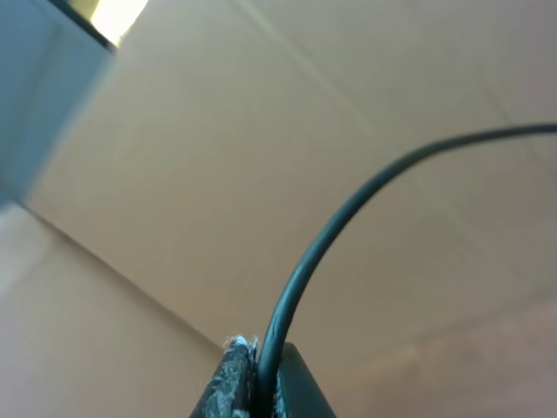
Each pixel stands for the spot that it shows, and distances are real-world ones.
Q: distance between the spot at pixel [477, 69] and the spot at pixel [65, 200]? 76.6 centimetres
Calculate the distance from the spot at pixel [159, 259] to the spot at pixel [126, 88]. 38.5 centimetres
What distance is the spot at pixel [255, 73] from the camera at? 55.7 centimetres
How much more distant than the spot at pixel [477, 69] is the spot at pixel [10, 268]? 38.4 centimetres
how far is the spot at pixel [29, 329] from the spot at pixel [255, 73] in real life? 71.9 centimetres
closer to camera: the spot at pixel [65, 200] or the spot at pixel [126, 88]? the spot at pixel [126, 88]
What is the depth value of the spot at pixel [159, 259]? 87.6 centimetres
